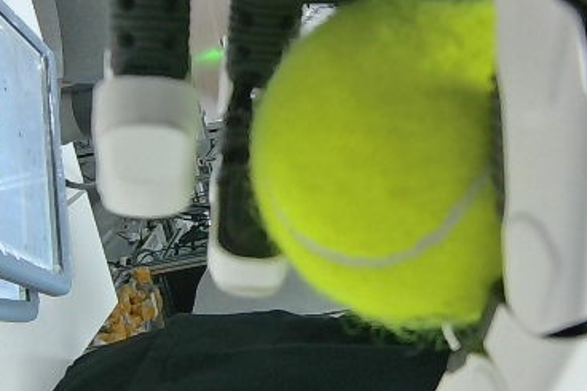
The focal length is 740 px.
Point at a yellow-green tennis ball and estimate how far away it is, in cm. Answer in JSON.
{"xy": [375, 197], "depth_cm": 10.8}
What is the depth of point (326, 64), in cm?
10.9
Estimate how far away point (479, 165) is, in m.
0.104
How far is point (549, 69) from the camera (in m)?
0.079
